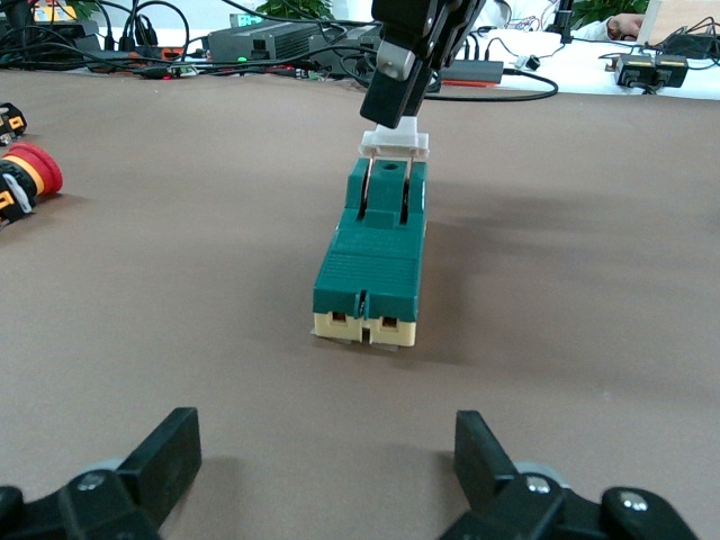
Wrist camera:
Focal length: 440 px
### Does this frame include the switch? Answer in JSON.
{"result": true}

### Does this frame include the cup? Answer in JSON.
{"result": false}

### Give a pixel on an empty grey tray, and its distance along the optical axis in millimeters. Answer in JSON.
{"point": null, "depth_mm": null}

